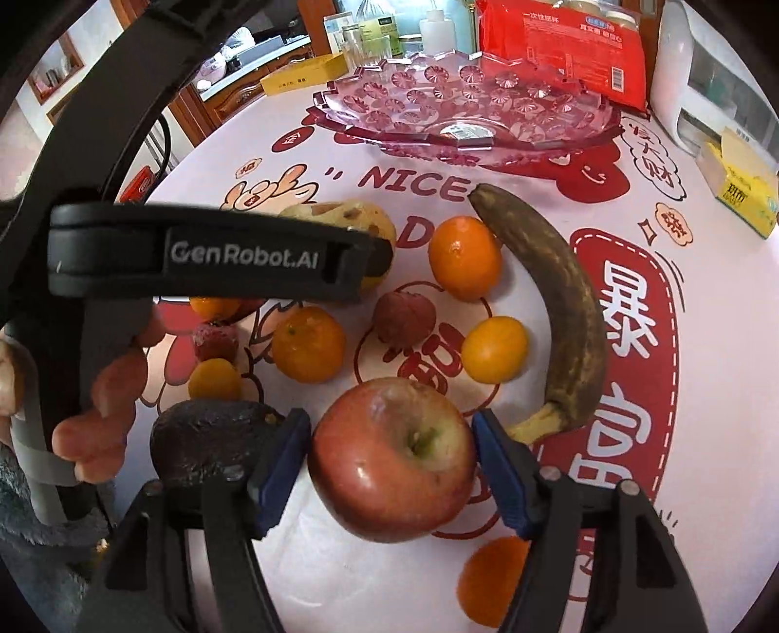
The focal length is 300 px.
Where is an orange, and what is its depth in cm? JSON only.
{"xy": [463, 253], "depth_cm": 14.4}
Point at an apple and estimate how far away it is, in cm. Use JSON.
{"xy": [393, 451], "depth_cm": 9.1}
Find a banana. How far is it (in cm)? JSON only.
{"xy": [577, 359], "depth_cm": 11.0}
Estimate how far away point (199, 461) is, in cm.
10.5
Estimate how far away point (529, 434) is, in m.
0.11
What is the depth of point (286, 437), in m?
0.09
